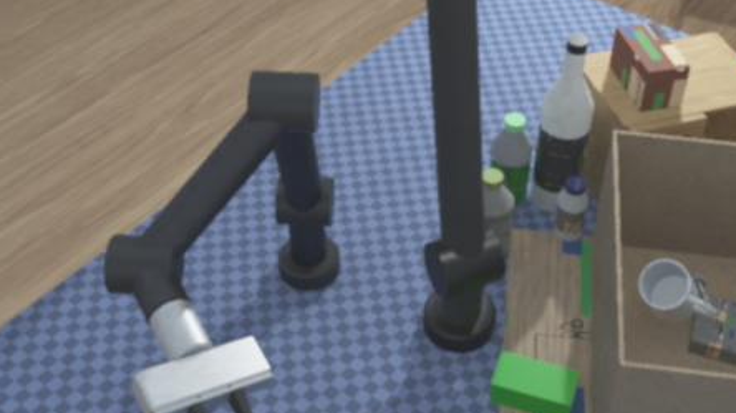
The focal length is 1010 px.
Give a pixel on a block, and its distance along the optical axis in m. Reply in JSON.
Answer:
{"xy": [534, 387], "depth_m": 1.285}

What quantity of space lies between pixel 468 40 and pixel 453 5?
48 mm

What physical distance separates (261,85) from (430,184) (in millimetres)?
557

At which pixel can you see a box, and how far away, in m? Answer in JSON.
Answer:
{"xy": [648, 67], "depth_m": 1.409}

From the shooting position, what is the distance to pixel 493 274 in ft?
4.250

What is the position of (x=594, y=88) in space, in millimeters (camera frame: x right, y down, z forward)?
(344, -178, 1502)

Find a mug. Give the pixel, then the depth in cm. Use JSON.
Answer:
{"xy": [668, 289], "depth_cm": 140.4}

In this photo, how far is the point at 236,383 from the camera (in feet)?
3.557

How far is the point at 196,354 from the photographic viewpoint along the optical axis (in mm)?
1094

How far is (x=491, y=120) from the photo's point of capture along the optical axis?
1731 millimetres

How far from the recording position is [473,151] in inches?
47.29

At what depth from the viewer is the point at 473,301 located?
1.331 metres

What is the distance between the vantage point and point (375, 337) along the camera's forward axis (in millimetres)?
1395

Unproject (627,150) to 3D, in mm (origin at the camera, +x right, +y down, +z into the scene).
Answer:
(361, -78, 1379)

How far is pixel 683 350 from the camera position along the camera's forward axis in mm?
1366
